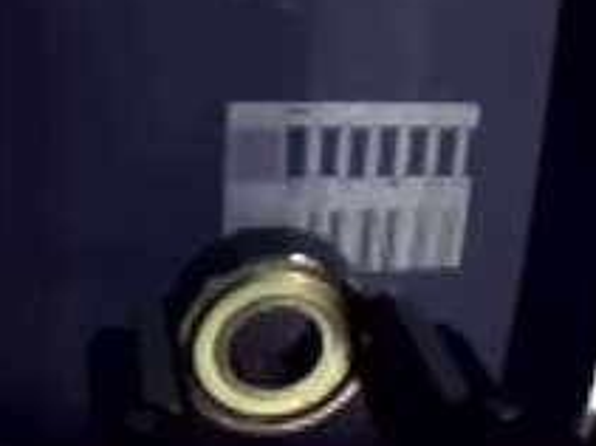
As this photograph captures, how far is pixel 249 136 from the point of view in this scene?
205 mm

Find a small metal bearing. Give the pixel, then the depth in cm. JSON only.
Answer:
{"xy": [272, 340], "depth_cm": 19.0}

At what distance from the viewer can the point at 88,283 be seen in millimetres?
211

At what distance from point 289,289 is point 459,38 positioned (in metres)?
0.061

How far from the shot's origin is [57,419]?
0.222 m

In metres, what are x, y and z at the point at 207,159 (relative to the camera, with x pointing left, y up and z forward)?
(0.017, 0.012, 0.205)

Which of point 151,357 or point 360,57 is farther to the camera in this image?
point 360,57

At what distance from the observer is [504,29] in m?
0.206

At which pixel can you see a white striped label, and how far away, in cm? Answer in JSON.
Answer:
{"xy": [354, 182], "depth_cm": 21.3}

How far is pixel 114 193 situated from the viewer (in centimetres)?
20.4

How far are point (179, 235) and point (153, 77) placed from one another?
3.3cm

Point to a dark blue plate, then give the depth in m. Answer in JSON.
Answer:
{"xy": [108, 32], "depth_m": 0.191}

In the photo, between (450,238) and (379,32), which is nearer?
(379,32)

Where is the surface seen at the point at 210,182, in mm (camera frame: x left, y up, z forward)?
(17, 8, 207)

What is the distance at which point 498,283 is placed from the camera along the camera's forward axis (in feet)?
0.754

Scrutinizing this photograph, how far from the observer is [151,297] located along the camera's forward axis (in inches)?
8.45

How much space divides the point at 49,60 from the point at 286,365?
0.227ft

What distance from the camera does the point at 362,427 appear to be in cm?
22.6

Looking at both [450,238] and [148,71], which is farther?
[450,238]
